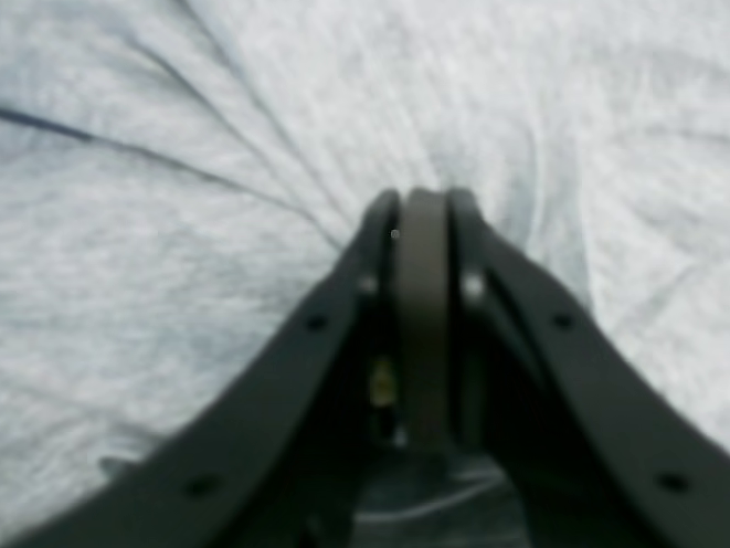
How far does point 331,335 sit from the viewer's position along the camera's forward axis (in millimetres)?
84

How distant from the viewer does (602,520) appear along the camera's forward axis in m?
0.061

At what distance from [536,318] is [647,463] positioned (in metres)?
0.028

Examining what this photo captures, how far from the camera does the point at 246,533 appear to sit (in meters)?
0.060

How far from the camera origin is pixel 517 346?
0.273 ft

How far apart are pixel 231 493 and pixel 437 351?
43mm

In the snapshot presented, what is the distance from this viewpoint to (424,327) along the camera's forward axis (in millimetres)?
95

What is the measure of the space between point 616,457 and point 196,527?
4.1 centimetres

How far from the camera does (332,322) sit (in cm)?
8.7

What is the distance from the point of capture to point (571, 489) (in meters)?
0.068

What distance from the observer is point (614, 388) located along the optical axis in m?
0.070

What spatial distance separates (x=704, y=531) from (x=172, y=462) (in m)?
0.052

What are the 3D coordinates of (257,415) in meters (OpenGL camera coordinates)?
(-0.012, -0.016, -0.071)

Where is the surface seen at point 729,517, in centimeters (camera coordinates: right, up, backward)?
(3.3, -2.2, -5.2)
